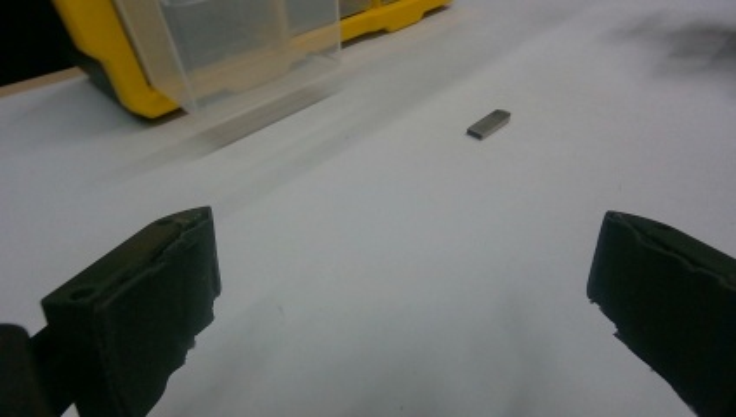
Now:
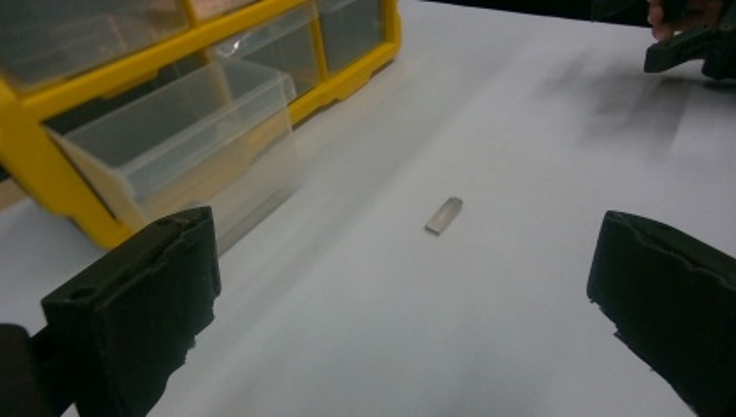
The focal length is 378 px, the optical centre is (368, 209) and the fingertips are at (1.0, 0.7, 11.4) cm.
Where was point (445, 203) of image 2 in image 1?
[492, 113]
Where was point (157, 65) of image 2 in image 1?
out of view
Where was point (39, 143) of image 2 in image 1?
out of view
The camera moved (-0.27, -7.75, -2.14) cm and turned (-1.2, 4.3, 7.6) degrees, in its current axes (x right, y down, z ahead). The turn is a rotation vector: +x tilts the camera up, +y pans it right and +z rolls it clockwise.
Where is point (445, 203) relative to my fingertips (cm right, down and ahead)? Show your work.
Match in image 1: (492, 113)
Lens distortion: small
With the camera's turn undone = (492, 113) rotated by (1.2, -4.3, -7.6) degrees = (448, 93)
Disparity in y = 93 − 203 = -110 px
Pixels from centre = 93 − 209 = -116 px
Depth = (focal length × move down − pixels from centre × move ahead) / disparity = (378 × (-7.75) − (-116) × (-2.14)) / (-110) = (-2929.5 − 248.24) / (-110) = -3177.74 / (-110) = 28.9 cm
Right of the camera = (x − centre x) × depth / focal length = (445 − 368) × 28.9 / 378 = 5.9 cm
Down from the camera = (y − centre y) × depth / focal length = (203 − 209) × 28.9 / 378 = -0.5 cm
Offset = (right, down, depth) − fingertips = (5.9, -0.5, 28.9) − (1.0, 0.7, 11.4) = (4.9, -1.2, 17.5) cm
If I closed now, would that point be between the fingertips? no
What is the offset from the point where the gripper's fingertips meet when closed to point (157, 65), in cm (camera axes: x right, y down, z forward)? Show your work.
Match in image 1: out of view, so can't triangulate
Depth by eye ≈ 25.1 cm
Right of the camera ≈ -14.2 cm
Down from the camera ≈ -9.6 cm
Offset = (right, down, depth) − fingertips = (-14.2, -9.6, 25.1) − (1.0, 0.7, 11.4) = (-15.2, -10.3, 13.7) cm
If I closed now, would that point be between the fingertips? no
